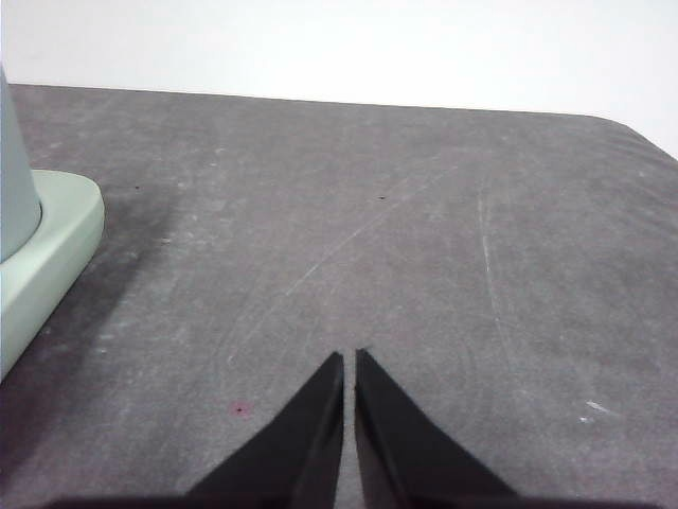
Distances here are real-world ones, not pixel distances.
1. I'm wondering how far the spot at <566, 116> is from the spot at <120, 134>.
0.61 m
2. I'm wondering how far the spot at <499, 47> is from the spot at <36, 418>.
0.66 m
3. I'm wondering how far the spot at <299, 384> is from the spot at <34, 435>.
0.13 m
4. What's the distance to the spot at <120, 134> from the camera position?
0.53 m
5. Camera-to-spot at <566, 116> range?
0.72 m
